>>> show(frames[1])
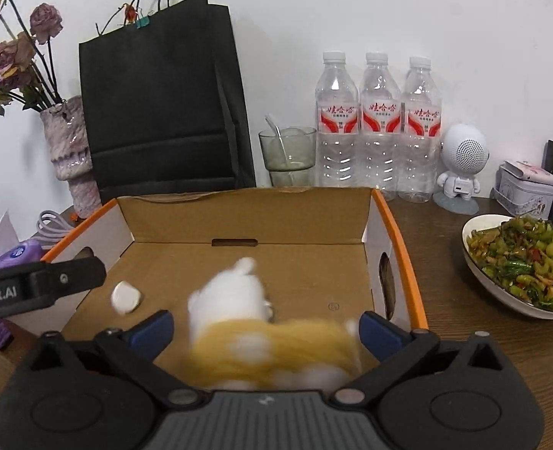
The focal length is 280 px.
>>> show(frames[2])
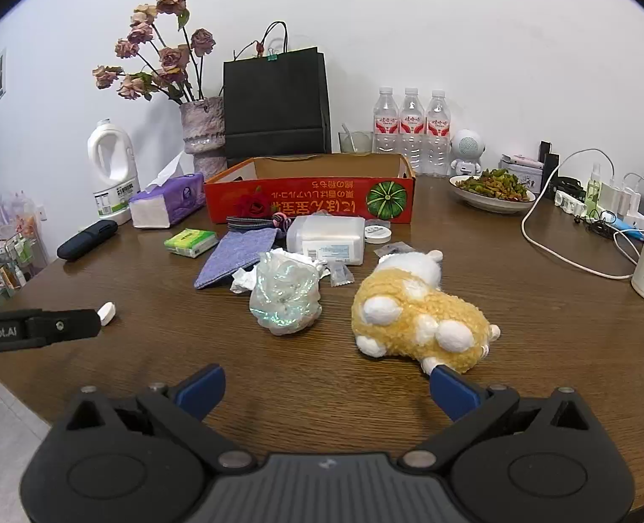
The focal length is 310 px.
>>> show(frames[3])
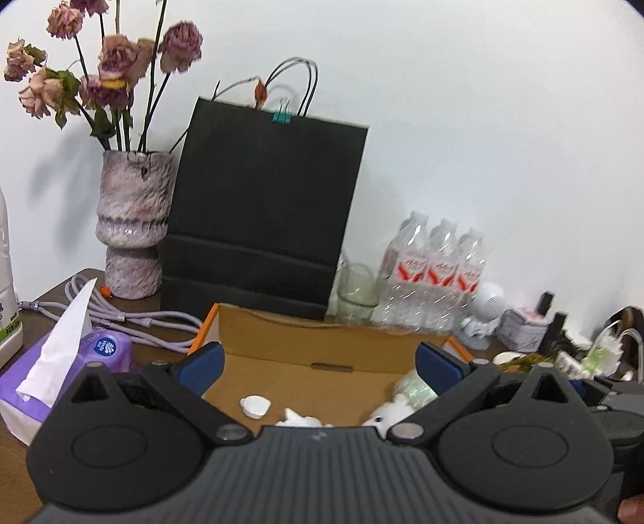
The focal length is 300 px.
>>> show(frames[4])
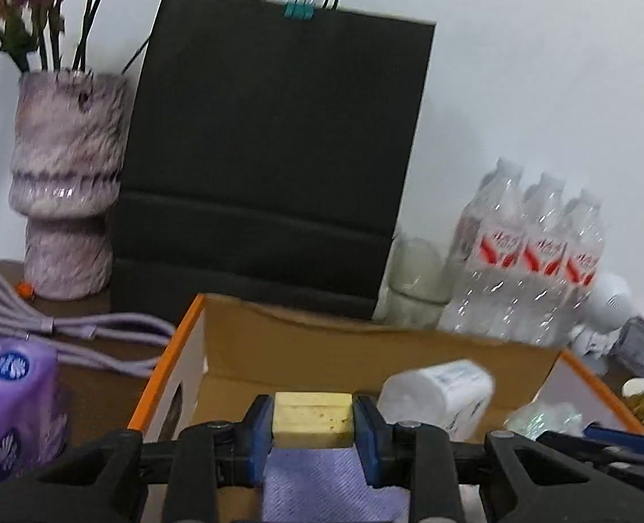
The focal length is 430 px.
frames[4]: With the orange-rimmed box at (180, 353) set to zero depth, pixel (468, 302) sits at twenty-four centimetres.
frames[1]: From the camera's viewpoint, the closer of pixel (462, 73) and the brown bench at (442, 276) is the brown bench at (442, 276).
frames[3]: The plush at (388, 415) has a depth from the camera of twenty-seven centimetres.
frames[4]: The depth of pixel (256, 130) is thirty-six centimetres.
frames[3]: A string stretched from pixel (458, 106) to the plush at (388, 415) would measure fifty-four centimetres.
